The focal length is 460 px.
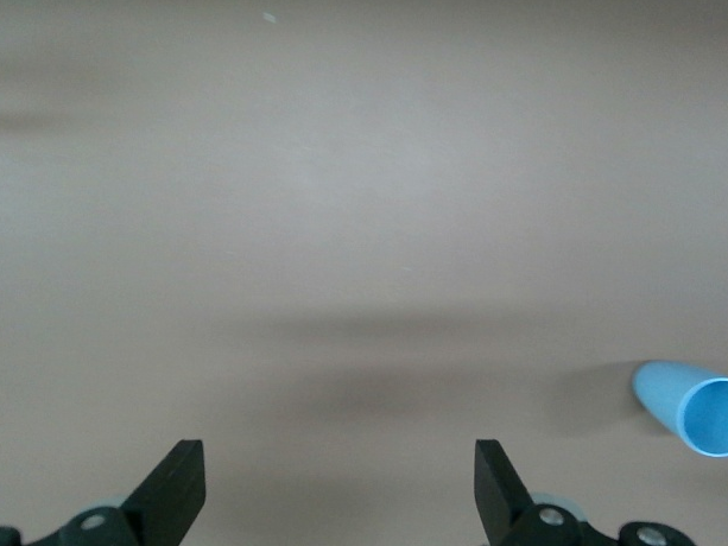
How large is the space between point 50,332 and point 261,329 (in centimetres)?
25.1

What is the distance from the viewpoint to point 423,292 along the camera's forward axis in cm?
52.4

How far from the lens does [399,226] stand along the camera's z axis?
1.694 feet

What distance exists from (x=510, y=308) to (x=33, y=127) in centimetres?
57.3

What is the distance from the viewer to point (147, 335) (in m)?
0.538

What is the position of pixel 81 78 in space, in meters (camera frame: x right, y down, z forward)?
(-0.312, -0.214, 0.508)

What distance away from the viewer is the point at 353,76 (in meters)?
0.500

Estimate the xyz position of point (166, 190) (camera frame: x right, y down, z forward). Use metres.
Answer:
(-0.222, -0.093, 0.519)

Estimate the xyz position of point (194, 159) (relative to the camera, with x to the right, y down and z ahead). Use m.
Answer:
(-0.189, -0.126, 0.515)

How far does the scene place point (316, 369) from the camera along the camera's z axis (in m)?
0.537

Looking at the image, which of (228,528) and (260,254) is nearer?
(260,254)

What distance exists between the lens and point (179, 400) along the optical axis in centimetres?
54.6

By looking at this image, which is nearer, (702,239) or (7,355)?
(702,239)

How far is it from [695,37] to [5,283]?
2.678ft

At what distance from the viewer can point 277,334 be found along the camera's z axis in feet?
1.751

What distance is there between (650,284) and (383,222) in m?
0.312

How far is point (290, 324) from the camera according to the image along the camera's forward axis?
53.2 cm

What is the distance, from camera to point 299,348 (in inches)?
21.05

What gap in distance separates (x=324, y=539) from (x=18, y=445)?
390 mm

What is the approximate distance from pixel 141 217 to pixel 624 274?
55.1 centimetres
